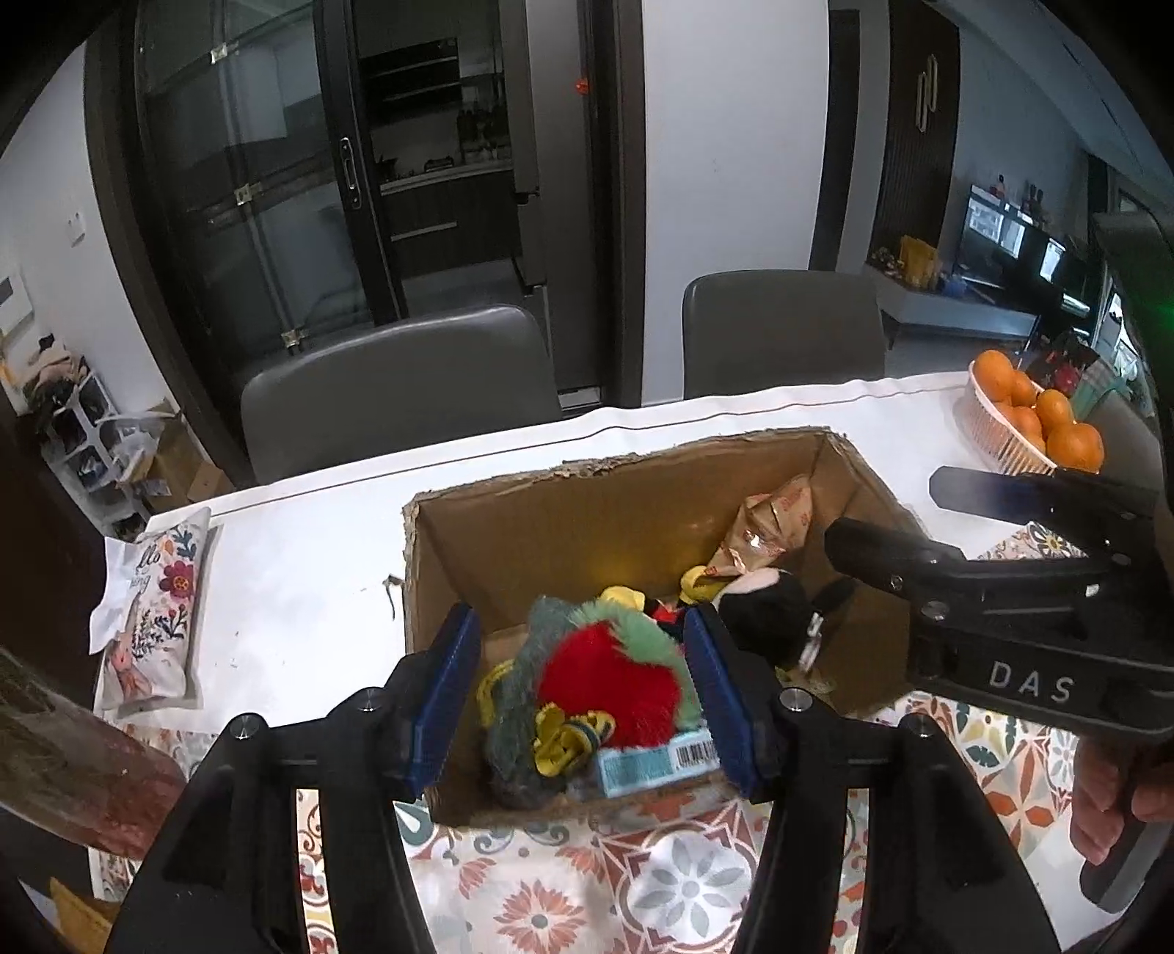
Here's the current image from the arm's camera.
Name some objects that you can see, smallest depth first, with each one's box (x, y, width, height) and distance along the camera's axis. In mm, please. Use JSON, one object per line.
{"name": "red green plush toy", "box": [537, 599, 164, 149], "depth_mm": 202}
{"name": "black plush toy", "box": [714, 568, 142, 105], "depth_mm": 208}
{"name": "brown snack bag", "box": [705, 475, 107, 103], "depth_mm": 227}
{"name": "brown cardboard box", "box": [405, 429, 517, 397], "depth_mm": 243}
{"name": "gray chair", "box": [241, 306, 320, 177], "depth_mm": 449}
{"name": "gray chair", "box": [682, 270, 204, 128], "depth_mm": 515}

